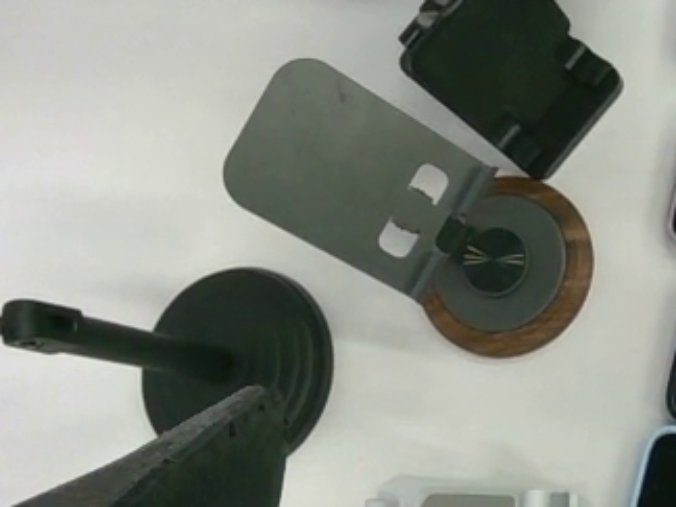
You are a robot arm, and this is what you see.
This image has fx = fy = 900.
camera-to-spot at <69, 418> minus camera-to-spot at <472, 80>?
6.9 in
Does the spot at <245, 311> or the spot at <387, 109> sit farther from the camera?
the spot at <245, 311>
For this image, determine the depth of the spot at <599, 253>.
17.0 in
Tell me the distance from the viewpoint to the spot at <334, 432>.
18.9 in
